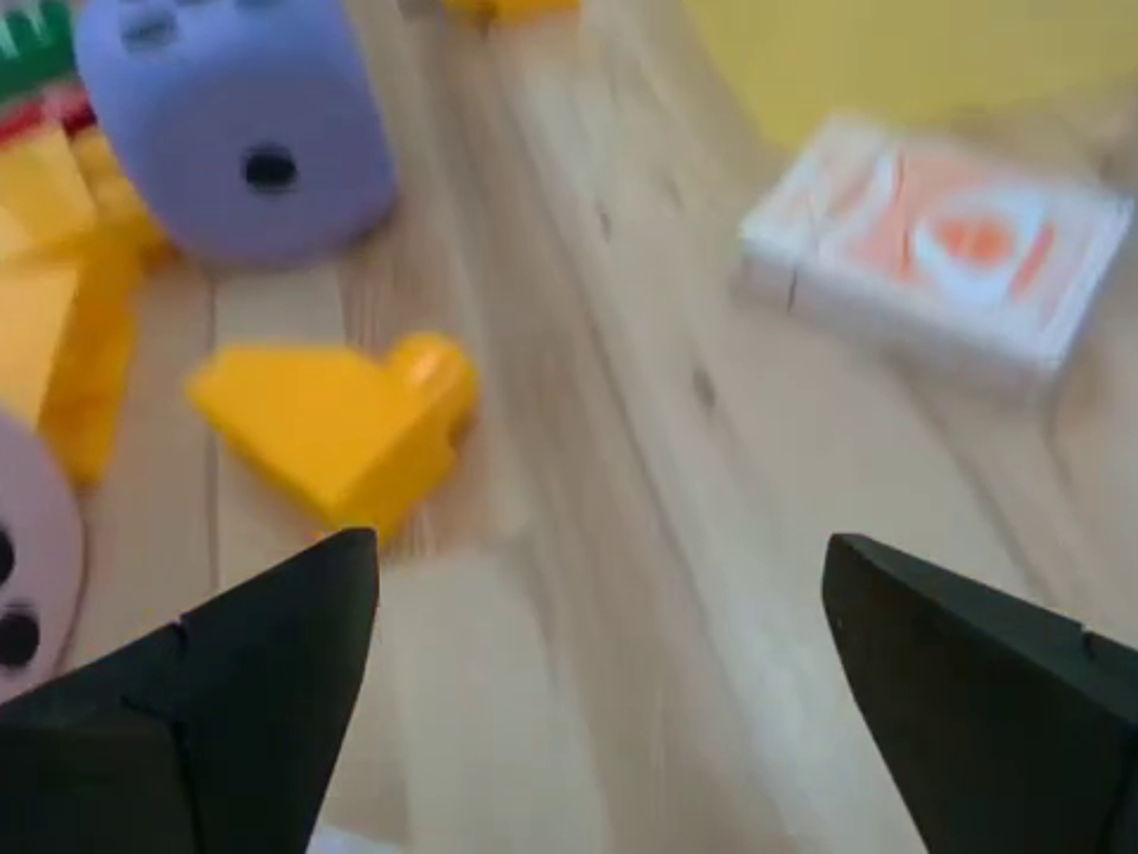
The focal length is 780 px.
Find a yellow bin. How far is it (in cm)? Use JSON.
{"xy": [906, 60], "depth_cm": 24.1}
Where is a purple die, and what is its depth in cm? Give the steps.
Location: (224, 79)
Edges: (105, 132), (382, 132)
Span in the image = 382 - 105 = 277 px
Physical span ≈ 7.9 cm
Depth = focal length × physical span / span in the image = 780 × 7.9 / 277 = 22.2 cm
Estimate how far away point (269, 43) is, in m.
0.210
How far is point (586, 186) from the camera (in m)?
0.276
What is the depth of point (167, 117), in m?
0.216
